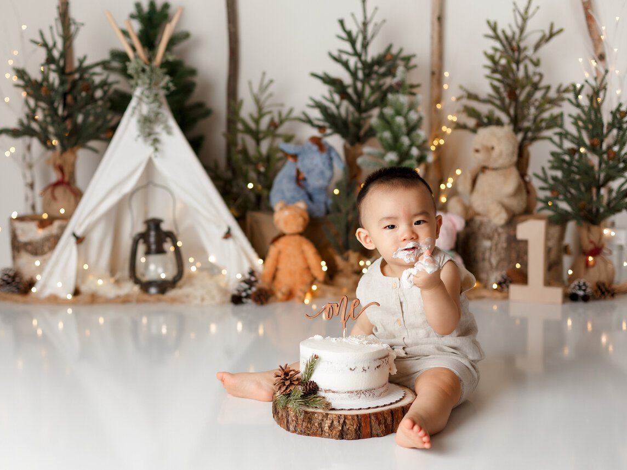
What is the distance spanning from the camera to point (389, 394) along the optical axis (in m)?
1.90

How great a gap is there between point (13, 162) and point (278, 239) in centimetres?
226

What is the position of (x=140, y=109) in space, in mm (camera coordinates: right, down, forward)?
(-1056, -766, 3920)

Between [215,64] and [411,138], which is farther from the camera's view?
[215,64]

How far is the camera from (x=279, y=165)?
4919 mm

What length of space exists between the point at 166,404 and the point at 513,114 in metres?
3.17

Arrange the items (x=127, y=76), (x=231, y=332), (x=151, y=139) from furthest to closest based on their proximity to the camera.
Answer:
1. (x=127, y=76)
2. (x=151, y=139)
3. (x=231, y=332)

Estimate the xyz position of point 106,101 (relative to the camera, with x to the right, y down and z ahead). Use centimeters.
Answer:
(-137, -89, 427)

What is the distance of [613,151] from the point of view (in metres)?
3.70

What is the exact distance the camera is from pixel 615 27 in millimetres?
4349

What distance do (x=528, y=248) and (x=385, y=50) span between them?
1.67 meters

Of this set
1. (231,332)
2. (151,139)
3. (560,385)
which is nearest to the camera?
(560,385)

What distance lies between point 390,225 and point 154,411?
953mm

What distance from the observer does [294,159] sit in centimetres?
433

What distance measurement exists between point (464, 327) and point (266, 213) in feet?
8.18

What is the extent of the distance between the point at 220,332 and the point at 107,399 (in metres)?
1.00

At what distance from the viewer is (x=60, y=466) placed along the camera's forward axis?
1.65 metres

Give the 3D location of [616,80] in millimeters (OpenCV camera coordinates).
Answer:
(2098, -1067, 4442)

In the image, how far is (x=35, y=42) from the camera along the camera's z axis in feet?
13.7

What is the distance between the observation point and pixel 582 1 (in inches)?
173

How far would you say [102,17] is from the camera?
4806 millimetres

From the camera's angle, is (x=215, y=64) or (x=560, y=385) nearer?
(x=560, y=385)

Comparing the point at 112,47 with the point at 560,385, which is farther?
the point at 112,47
